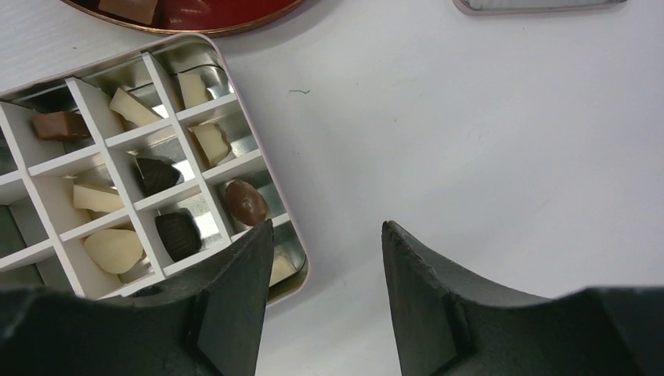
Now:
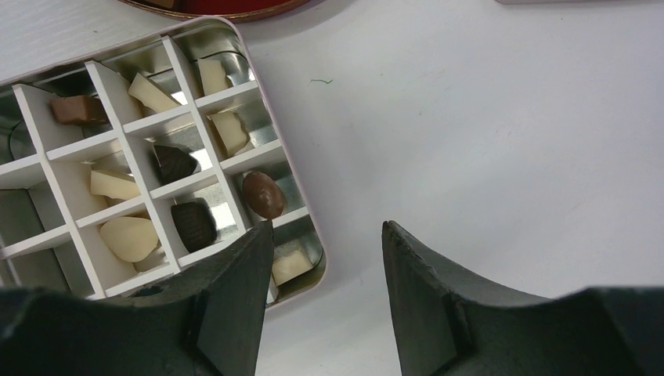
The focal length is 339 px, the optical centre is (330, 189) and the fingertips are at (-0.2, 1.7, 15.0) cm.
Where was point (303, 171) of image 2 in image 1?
[283, 179]
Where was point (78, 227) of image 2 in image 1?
[62, 241]
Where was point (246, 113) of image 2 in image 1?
[227, 125]
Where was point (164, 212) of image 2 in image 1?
[148, 223]
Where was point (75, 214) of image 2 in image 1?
[58, 228]
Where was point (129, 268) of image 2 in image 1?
[114, 280]
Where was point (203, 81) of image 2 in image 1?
[183, 95]
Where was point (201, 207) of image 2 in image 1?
[185, 217]
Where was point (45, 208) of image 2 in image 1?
[26, 224]
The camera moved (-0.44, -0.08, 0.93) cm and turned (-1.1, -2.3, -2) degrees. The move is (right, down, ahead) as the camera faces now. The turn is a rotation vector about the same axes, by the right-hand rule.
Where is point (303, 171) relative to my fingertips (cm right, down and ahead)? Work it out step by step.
Match in image 1: (283, 179)
Lens distortion: small
With the camera's turn undone = (283, 179) rotated by (1.1, 2.3, 2) degrees = (297, 171)
Parallax in x = 297 − 303 = -6 px, too small to triangulate
Estimated depth ≈ 26.3 cm
Right of the camera = (x − centre x) × depth / focal length = (303 − 330) × 26.3 / 339 = -2.1 cm
Down from the camera = (y − centre y) × depth / focal length = (171 − 189) × 26.3 / 339 = -1.4 cm
Offset = (right, down, depth) − fingertips = (-2.1, -1.4, 26.3) − (-0.2, 1.7, 15.0) = (-1.9, -3.1, 11.3) cm
Between the fingers? no
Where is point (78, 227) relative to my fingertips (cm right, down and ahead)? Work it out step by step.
Match in image 1: (62, 241)
Lens distortion: small
With the camera's turn undone = (62, 241) rotated by (1.1, 2.3, 2) degrees = (83, 224)
Parallax in x = 83 − 78 = 5 px, too small to triangulate
Estimated depth ≈ 19.5 cm
Right of the camera = (x − centre x) × depth / focal length = (78 − 330) × 19.5 / 339 = -14.5 cm
Down from the camera = (y − centre y) × depth / focal length = (227 − 189) × 19.5 / 339 = 2.2 cm
Offset = (right, down, depth) − fingertips = (-14.5, 2.2, 19.5) − (-0.2, 1.7, 15.0) = (-14.3, 0.5, 4.5) cm
Between the fingers? no
